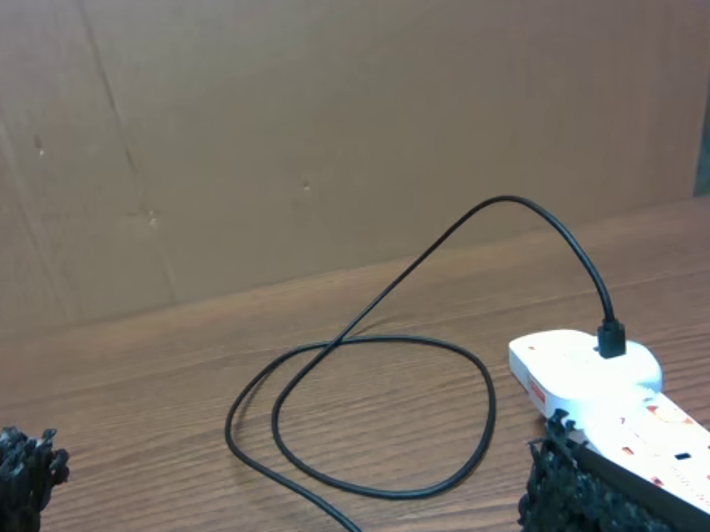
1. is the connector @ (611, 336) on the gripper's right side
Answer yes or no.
Yes.
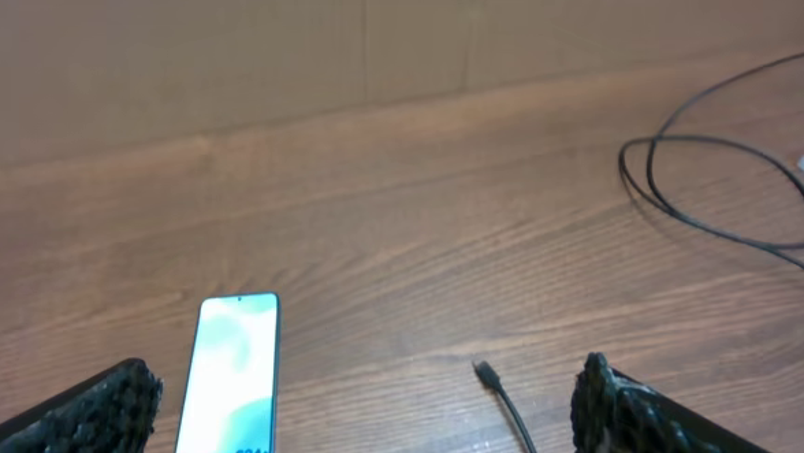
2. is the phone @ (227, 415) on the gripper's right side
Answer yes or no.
No.
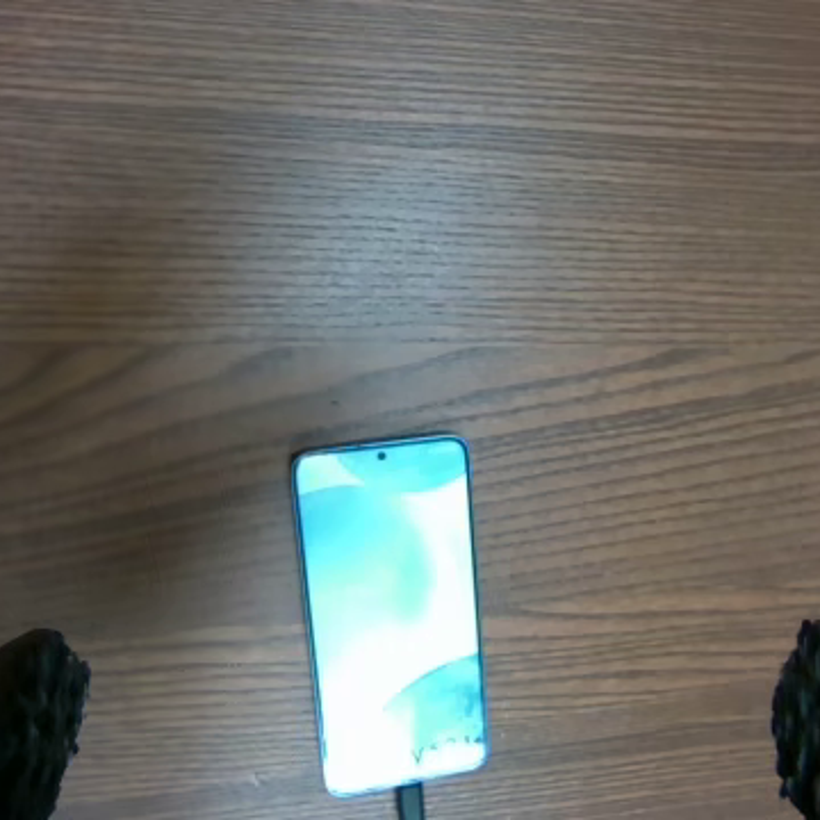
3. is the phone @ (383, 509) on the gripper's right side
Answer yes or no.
No.
